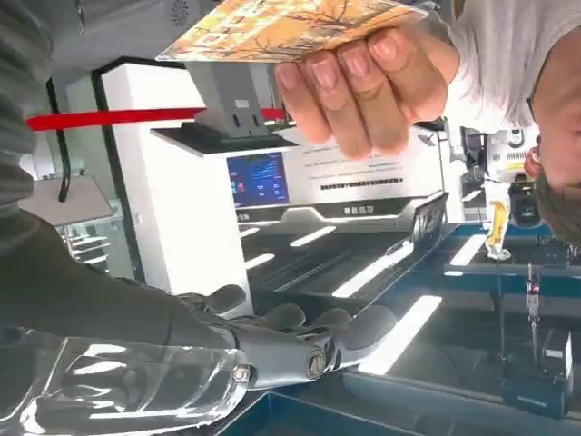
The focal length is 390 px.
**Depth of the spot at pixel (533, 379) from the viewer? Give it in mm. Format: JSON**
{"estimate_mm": 1791}

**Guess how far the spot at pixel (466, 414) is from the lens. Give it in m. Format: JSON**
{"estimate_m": 2.119}

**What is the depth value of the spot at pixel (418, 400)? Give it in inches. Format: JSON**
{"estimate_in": 90.1}

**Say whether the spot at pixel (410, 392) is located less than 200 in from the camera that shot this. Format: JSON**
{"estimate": true}

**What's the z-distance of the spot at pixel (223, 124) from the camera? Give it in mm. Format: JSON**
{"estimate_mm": 1400}

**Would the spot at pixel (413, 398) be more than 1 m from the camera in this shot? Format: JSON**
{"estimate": true}

